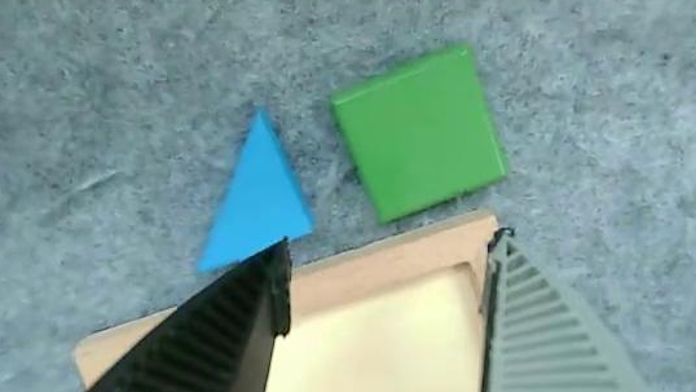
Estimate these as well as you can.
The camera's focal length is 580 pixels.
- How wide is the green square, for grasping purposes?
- My estimate is 3.4 cm.
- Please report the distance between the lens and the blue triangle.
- It's roughly 15.1 cm from the lens.
